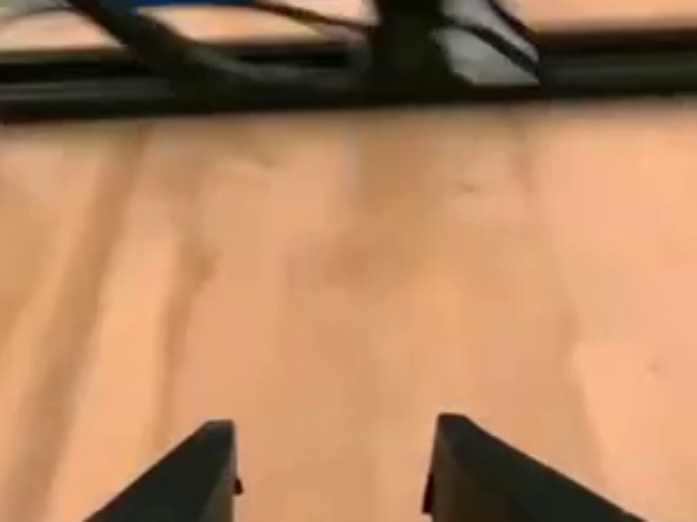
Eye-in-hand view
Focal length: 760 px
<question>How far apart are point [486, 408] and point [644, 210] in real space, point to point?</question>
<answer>0.173 m</answer>
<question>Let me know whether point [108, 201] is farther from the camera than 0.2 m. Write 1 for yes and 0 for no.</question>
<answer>1</answer>
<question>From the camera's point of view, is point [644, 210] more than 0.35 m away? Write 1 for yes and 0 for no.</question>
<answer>1</answer>
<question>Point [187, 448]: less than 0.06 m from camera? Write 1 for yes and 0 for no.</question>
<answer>0</answer>
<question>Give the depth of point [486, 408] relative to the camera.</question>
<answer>0.345 m</answer>
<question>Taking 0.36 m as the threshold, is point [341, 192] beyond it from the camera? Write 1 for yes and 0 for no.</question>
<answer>1</answer>
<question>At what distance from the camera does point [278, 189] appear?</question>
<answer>0.460 m</answer>
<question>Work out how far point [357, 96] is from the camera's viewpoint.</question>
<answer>0.519 m</answer>
